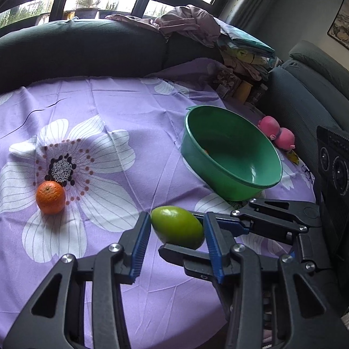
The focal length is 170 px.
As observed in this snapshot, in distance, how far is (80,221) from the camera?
0.584 ft

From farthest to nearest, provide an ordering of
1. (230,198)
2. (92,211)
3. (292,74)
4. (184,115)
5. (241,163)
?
(292,74), (184,115), (241,163), (230,198), (92,211)

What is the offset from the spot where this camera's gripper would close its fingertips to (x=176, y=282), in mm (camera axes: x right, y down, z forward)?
(-2, 86, 28)

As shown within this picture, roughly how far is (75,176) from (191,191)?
166 mm

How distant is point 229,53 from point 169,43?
29.0 cm

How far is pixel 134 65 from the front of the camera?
479 mm

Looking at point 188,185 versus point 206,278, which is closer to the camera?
point 206,278

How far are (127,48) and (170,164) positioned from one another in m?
0.480

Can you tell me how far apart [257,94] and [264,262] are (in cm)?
83.5

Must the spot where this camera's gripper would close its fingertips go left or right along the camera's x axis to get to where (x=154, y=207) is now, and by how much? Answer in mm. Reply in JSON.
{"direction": "left", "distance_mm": 31}

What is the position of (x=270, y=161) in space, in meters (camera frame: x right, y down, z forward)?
(0.199, -0.027, 0.300)

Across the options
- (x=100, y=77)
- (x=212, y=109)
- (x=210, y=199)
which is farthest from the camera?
(x=100, y=77)

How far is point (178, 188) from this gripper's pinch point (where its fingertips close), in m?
0.098

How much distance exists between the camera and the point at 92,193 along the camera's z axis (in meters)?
0.205

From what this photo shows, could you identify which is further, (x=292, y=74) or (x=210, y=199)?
(x=292, y=74)

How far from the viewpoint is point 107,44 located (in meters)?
0.382

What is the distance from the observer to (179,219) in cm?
11.4

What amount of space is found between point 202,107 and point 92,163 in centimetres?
22.8

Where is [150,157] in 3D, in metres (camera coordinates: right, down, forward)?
(-0.037, -0.027, 0.252)

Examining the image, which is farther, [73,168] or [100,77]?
[100,77]

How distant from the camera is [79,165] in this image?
0.686 feet

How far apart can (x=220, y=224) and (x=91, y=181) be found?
179 millimetres

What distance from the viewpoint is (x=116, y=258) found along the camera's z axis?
2.74 inches

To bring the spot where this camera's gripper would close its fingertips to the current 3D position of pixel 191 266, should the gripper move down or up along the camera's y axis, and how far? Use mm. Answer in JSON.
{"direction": "down", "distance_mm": 23}

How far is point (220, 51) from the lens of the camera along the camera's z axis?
58.2 cm

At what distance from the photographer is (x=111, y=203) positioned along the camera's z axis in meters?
0.209

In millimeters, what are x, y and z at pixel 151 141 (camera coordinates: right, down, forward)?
(-39, -54, 267)
